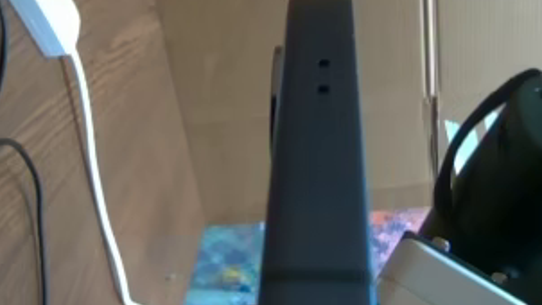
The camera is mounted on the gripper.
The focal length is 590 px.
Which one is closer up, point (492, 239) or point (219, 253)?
Point (492, 239).
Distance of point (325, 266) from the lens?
75 mm.
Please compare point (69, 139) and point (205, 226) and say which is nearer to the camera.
Point (69, 139).
